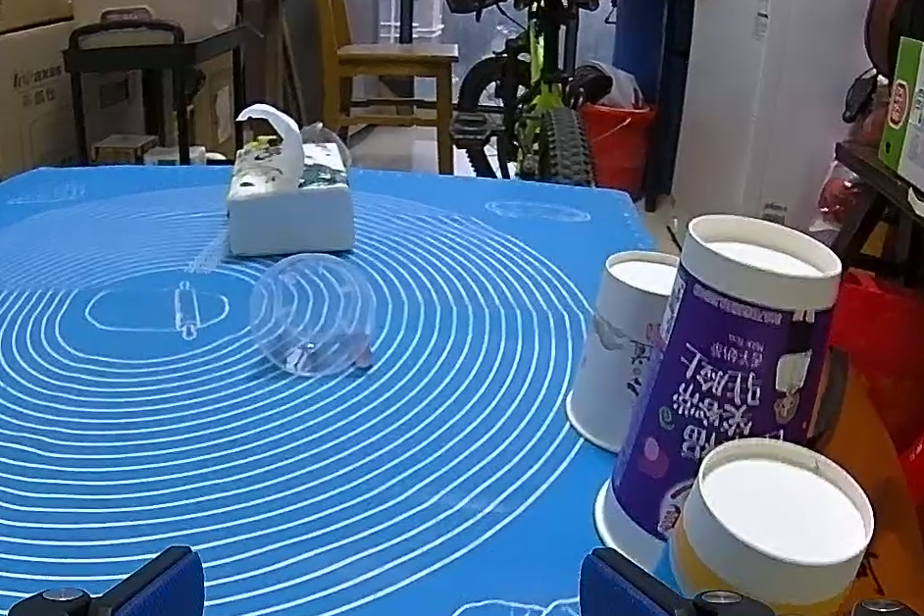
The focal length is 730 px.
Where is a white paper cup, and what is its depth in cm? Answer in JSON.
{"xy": [636, 283], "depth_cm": 29.6}
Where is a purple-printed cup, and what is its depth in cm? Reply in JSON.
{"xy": [744, 333], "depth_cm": 20.7}
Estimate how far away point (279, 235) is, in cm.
50.3
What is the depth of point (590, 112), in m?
1.966
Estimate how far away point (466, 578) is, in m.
0.257
